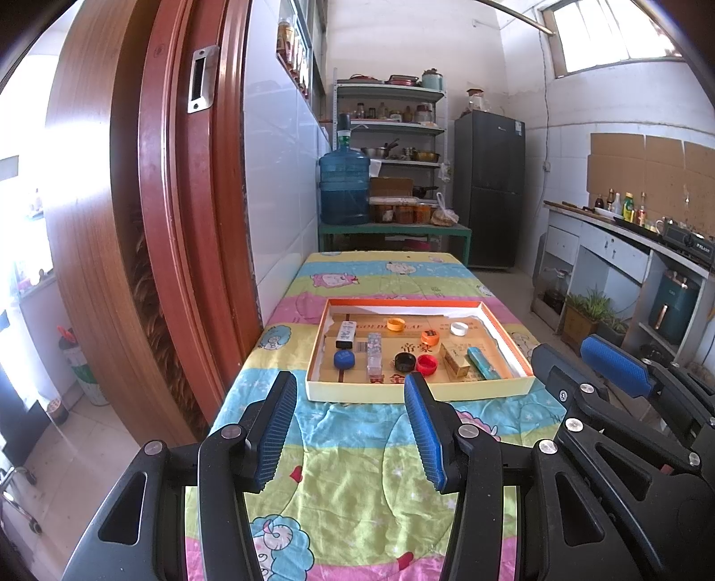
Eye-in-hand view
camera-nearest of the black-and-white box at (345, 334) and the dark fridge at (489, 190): the black-and-white box
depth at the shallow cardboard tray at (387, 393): 30.9 cm
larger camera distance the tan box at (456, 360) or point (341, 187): point (341, 187)
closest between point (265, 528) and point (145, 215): point (265, 528)
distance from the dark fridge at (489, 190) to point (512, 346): 222.5 cm
